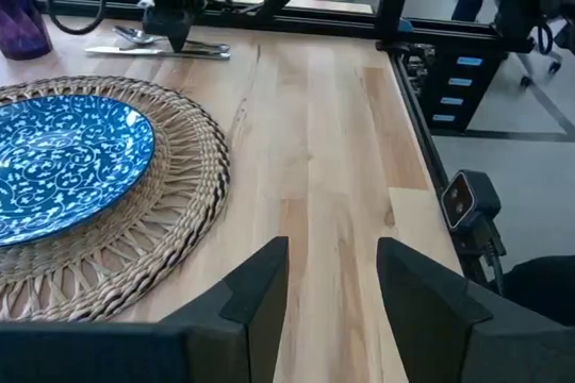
**Align with the placemat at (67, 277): left or right?
A) left B) right**
A

**Fingertips to the plate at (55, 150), what's the distance?
A) 38cm B) 60cm**
A

**From where this photo was taken, how far away is the placemat?
A) 18cm B) 28cm**
B

**I want to point straight at the placemat. In my camera view, up or down?
A) down B) up**
A

